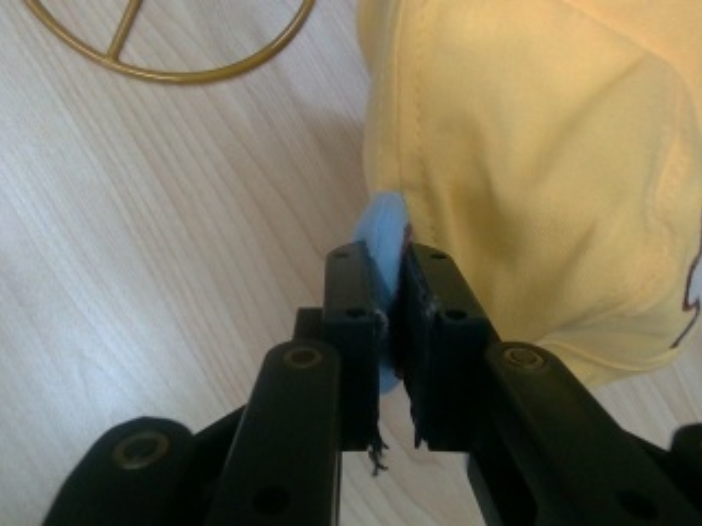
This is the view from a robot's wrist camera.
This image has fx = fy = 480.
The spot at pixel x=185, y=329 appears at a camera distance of 9.5 inches.
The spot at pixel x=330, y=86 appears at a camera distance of 10.3 inches.
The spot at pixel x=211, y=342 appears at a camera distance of 9.6 inches.
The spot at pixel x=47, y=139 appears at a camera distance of 8.9 inches.
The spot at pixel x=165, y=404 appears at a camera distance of 9.3 inches.
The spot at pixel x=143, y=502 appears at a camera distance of 1.9 inches.
